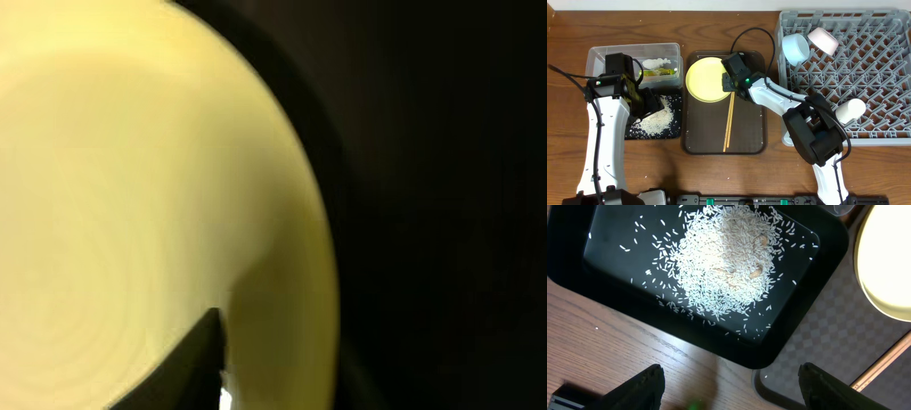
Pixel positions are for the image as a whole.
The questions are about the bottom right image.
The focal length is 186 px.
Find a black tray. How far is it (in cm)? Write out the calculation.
Pixel: (820, 267)
Opposite edges: (564, 287), (823, 287)
Apparent size = 823 − 564 = 259 px
Real size ≈ 28.0 cm
Depth = focal length × real size ÷ apparent size = 186 × 28.0 ÷ 259 = 20.1 cm
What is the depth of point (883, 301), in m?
0.239
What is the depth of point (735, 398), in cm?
29.1
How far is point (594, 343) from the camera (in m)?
0.255
